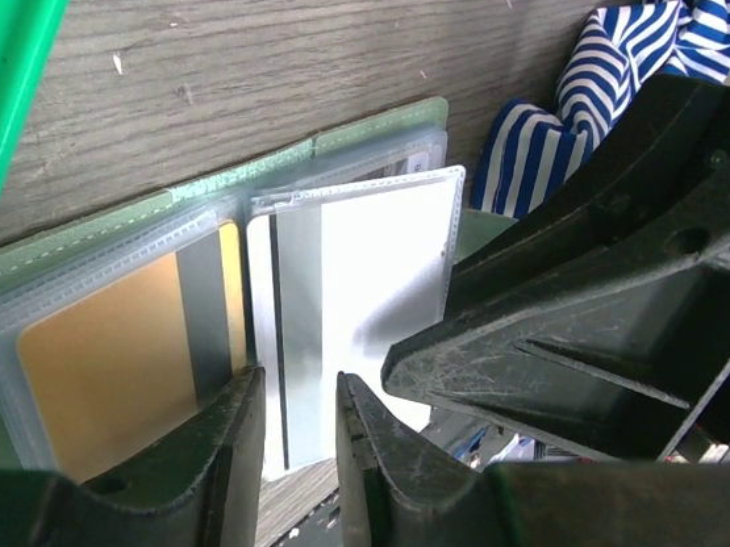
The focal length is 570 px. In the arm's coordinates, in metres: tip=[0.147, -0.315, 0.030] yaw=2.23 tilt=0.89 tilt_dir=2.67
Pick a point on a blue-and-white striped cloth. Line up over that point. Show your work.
Blue-and-white striped cloth: pixel (684, 33)
Where the gripper would land: (279, 371)
Offset right in the picture ≈ 0.254 m
Offset up in the picture ≈ 0.070 m
Picture right, in the arm's axes = (cos(yaw), sin(yaw)) = (cos(2.23), sin(2.23)) = (-0.612, 0.790)
Picture up, in the arm's axes = (-sin(yaw), cos(yaw)) = (-0.790, -0.612)
Move = offset right × picture right + offset up × picture up = 0.254 × (-0.612, 0.790) + 0.070 × (-0.790, -0.612) = (-0.211, 0.158) m
New position = tip + move = (0.147, -0.315) + (-0.211, 0.158) = (-0.064, -0.157) m
Distance to move = √((-0.211)² + 0.158²) = 0.264 m
Already lined up (within 0.02 m)? 0.264 ≥ 0.02, so no
